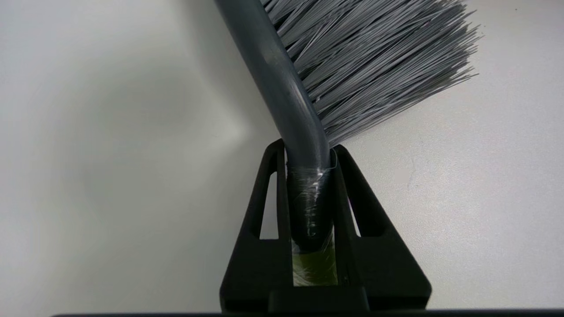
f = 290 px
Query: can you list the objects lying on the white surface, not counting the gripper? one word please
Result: brush
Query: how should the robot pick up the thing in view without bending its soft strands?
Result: grip it by the handle
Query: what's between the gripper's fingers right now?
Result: a dark grey handle
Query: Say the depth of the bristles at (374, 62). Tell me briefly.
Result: Estimated at 11.7 cm.
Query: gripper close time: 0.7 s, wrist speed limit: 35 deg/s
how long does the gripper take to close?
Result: the gripper takes 0.7 s to close.
